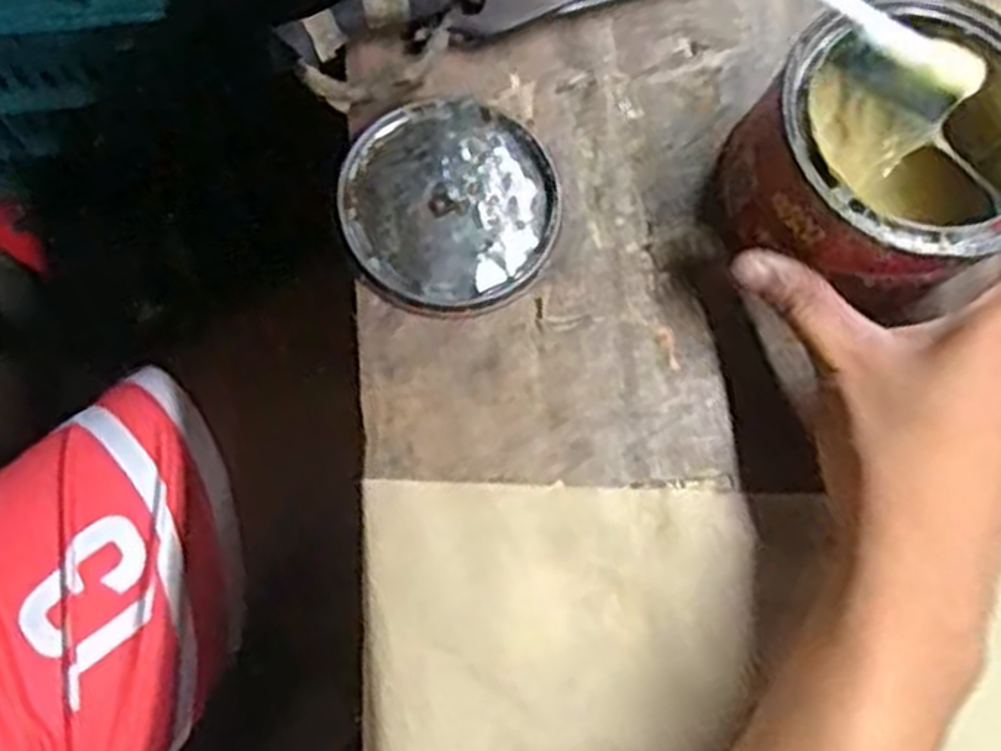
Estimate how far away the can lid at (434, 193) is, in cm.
45.4
